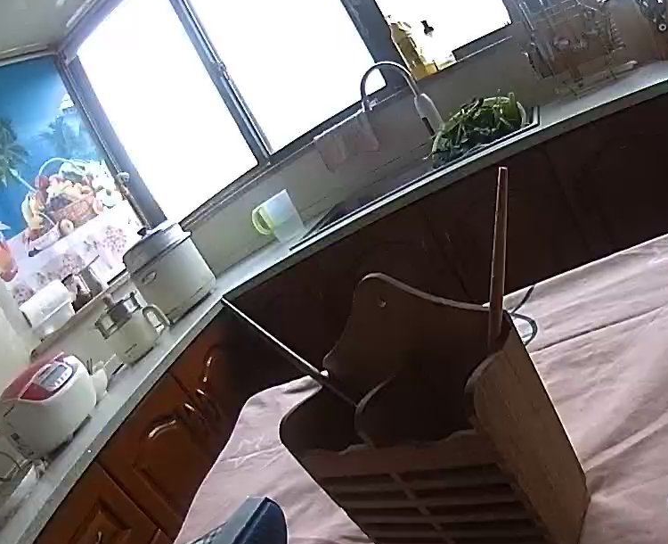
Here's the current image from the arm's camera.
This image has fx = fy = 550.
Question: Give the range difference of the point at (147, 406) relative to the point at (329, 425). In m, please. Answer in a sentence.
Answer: Relative to the camera, the point at (147, 406) is deeper than the point at (329, 425) by 1.01 meters.

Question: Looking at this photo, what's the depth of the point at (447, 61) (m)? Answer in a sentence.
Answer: In camera coordinates, the point at (447, 61) has a depth of 1.81 meters.

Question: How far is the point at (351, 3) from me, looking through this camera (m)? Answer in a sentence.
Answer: The range from the camera to the point at (351, 3) is 1.98 meters.

